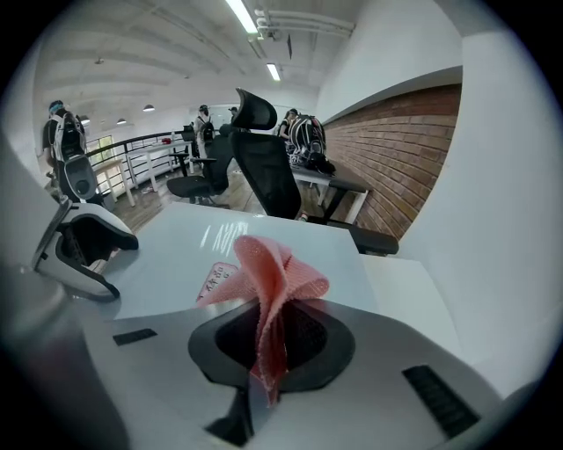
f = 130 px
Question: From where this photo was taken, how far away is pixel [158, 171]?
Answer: I'd say 249.4 cm.

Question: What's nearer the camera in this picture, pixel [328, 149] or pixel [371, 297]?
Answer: Pixel [371, 297], it seems.

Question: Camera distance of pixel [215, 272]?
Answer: Pixel [215, 272] sits about 12.7 cm away.

